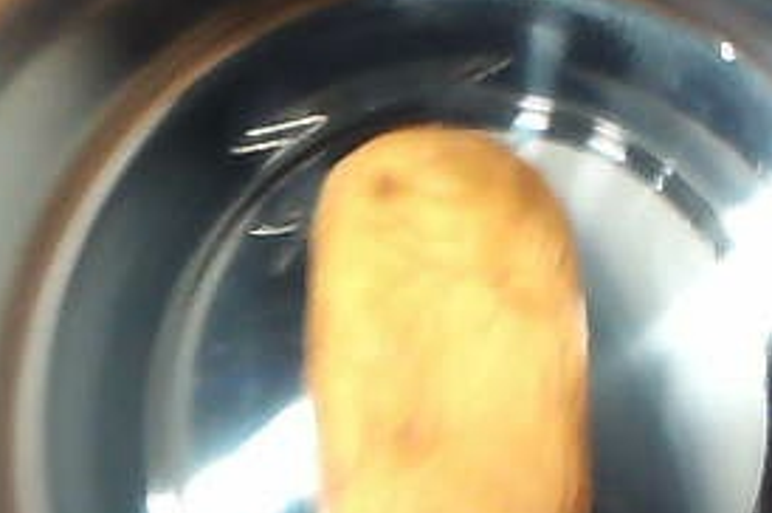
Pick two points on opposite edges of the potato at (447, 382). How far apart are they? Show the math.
Physical size ≈ 4.9 cm
Edges: (310, 387), (585, 378)
Apparent size = √((585 - 310)² + (387 - 378)²) = 275 px
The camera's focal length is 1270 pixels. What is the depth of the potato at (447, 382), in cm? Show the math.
Distance from the camera = focal length · physical size / apparent size = 1270 · 4.9 / 275 = 22.6 cm
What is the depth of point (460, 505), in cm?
21.4
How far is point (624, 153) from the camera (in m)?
0.275
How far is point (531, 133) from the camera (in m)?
0.282
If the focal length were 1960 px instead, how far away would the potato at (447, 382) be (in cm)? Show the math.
Distance from the camera = focal length · physical size / apparent size = 1960 · 4.9 / 275 = 34.9 cm
